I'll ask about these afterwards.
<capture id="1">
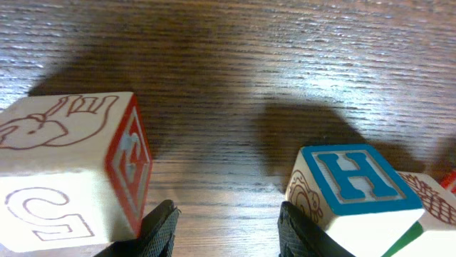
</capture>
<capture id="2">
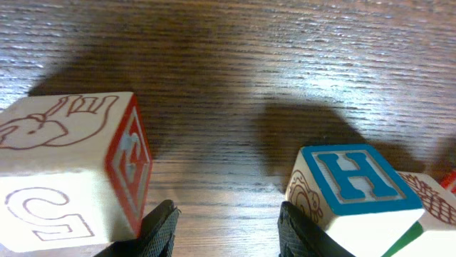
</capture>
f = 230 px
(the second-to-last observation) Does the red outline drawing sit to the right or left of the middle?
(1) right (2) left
1
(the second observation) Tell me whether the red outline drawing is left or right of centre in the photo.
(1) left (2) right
2
